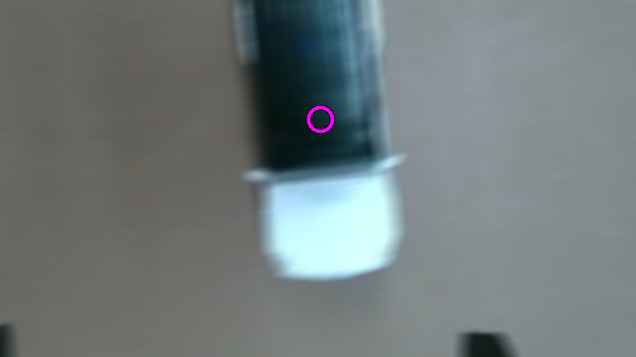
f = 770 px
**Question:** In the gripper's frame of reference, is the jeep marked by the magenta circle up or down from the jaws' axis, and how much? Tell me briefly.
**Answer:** Offset is 1.1 in up.

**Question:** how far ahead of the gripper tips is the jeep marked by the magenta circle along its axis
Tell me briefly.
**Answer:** It's 4.9 in.

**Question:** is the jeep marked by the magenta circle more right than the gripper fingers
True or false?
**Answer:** True.

